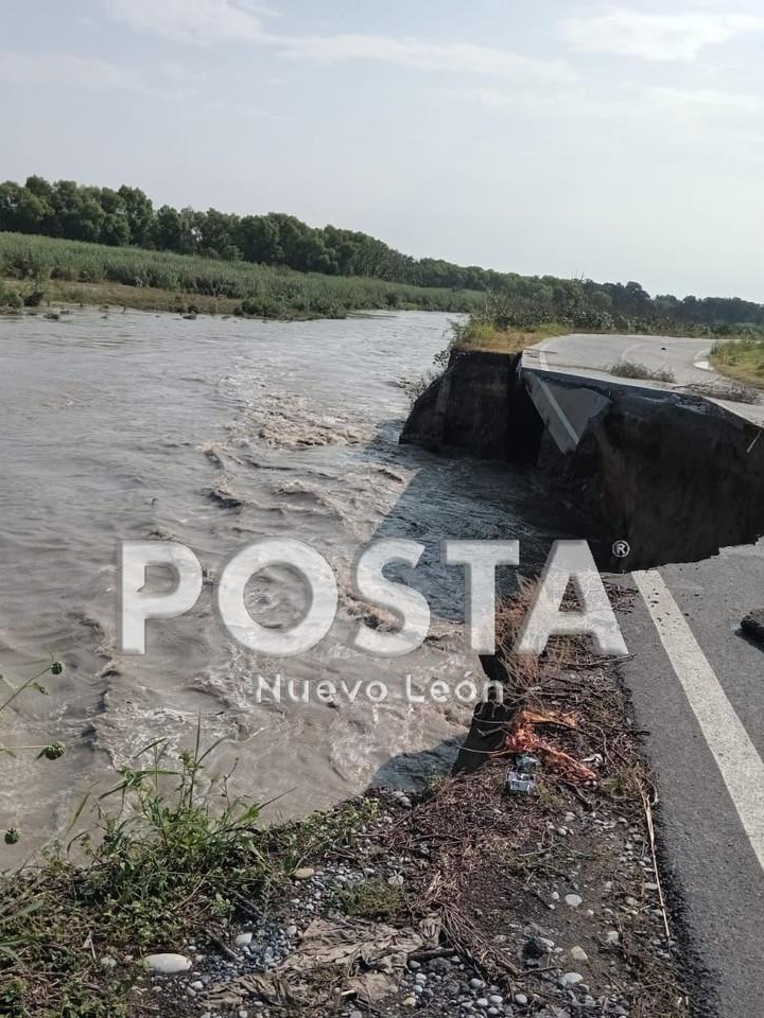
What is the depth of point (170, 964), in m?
2.66
